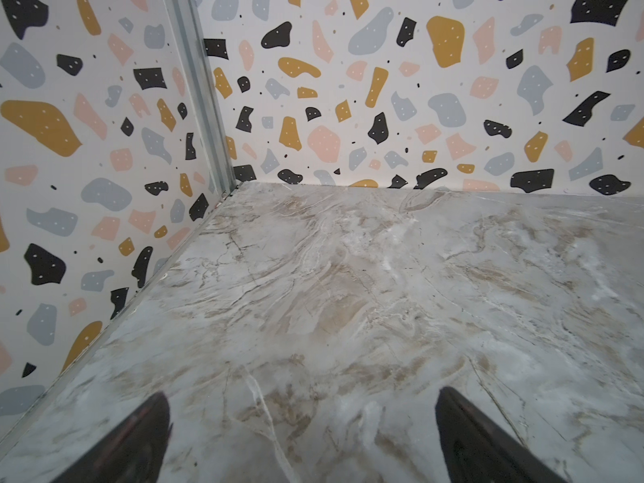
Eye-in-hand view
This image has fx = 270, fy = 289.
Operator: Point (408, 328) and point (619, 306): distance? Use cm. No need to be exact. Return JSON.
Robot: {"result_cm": 19}
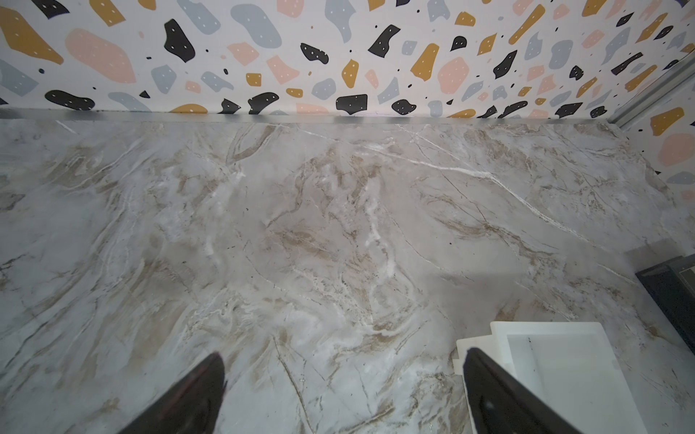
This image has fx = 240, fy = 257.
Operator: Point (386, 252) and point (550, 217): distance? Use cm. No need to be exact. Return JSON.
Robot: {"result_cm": 29}
